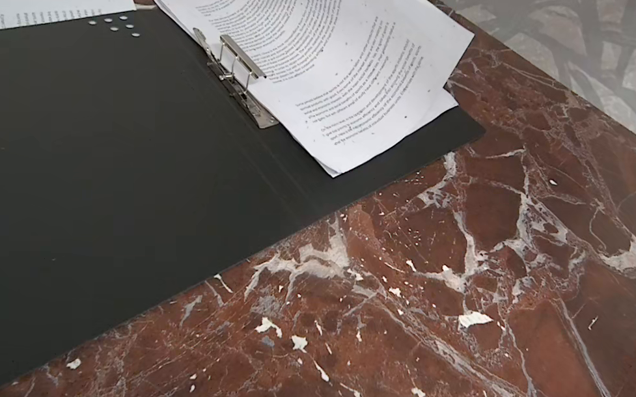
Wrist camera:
### Between pixel column 371, row 351 and pixel column 256, row 353, what's the distance?
[A] 1.0cm
[B] 3.8cm
[C] 7.4cm
[D] 2.0cm
[C]

### Between pixel column 280, row 394 and pixel column 541, row 316, what's the distance?
[A] 34.7cm
[B] 21.0cm
[B]

### Between pixel column 288, row 369 and pixel column 298, row 252, what's the distance?
[A] 14.3cm
[B] 8.2cm
[B]

### What is the distance between the camera and pixel column 541, row 316?
[A] 22.6cm
[B] 33.5cm
[B]

### What distance separates pixel column 256, row 353 from the camera?
[A] 41.8cm
[B] 63.4cm
[C] 27.5cm
[C]

